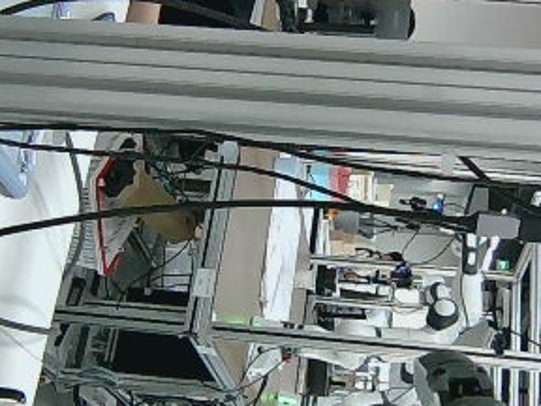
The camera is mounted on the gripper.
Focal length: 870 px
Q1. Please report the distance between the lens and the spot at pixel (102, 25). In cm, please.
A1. 54.8 centimeters

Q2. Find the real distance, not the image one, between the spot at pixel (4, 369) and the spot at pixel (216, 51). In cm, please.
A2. 70.2 centimeters

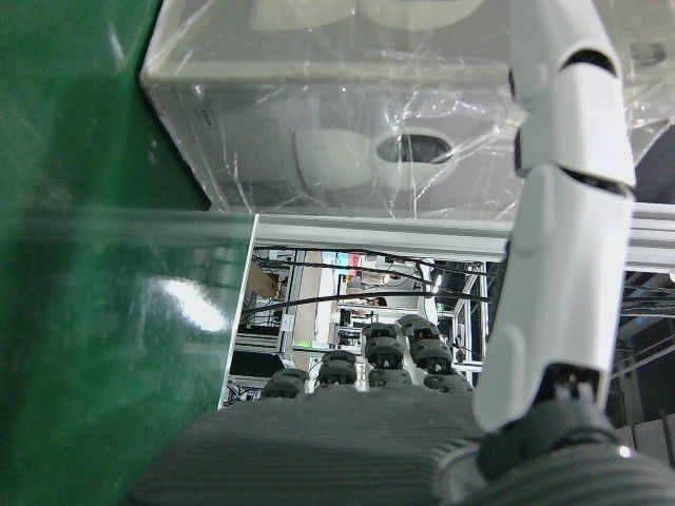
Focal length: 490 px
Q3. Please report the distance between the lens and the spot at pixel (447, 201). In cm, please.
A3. 19.4 centimeters

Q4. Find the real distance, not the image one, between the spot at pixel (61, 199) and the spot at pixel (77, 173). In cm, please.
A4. 0.9 centimeters

